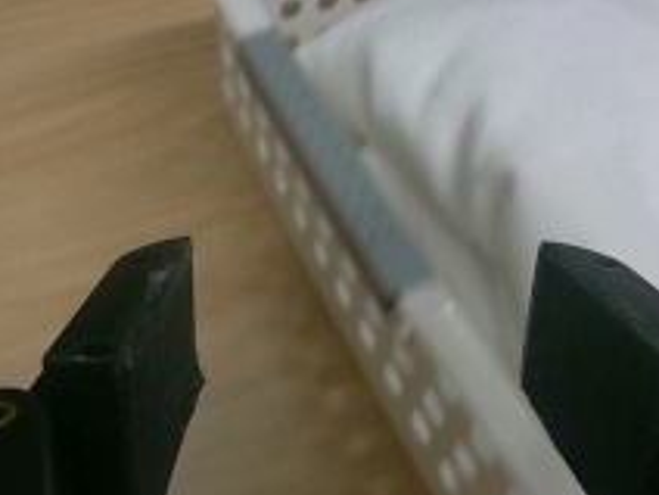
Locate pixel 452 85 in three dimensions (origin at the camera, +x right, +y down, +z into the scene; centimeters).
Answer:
(3.3, -4.4, 18.6)

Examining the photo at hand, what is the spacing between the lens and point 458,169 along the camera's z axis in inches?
7.12

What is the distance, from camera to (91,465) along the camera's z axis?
73 millimetres

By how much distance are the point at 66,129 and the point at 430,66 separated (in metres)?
0.14

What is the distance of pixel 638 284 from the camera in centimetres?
9.0

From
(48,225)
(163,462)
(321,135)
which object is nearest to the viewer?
(163,462)

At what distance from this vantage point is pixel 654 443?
0.07 metres

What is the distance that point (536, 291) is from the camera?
102 millimetres

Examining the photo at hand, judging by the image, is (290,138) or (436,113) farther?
(436,113)

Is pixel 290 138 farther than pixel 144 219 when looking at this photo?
No

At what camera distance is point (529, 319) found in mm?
110

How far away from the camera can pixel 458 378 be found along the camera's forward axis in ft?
0.40

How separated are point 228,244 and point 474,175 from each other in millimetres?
90

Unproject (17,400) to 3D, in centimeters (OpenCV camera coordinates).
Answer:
(-3.3, 1.6, 6.9)

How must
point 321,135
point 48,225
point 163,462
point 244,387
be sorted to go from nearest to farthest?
point 163,462
point 321,135
point 244,387
point 48,225

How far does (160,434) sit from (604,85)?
0.492ft

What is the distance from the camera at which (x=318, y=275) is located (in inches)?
8.37

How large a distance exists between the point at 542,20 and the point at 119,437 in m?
0.17

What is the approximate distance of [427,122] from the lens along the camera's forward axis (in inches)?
7.32

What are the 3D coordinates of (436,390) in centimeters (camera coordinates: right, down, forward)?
(2.5, 3.4, 16.2)

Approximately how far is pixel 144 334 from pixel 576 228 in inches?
4.72

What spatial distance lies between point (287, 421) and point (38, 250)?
10.0cm
